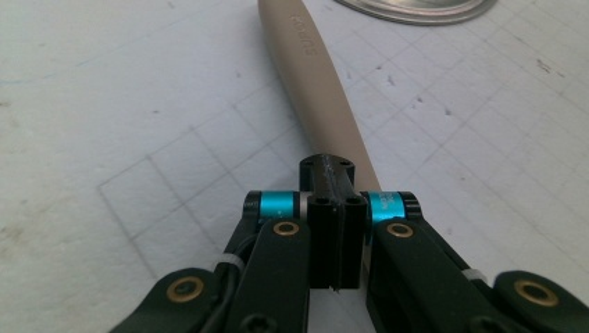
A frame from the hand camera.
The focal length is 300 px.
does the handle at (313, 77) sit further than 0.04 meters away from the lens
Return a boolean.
true

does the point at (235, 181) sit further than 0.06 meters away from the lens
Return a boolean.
true

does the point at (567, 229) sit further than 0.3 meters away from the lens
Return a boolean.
false

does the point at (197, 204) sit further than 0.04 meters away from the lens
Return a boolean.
true

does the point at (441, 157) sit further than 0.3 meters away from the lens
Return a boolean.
false

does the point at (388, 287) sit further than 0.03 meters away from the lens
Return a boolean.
true

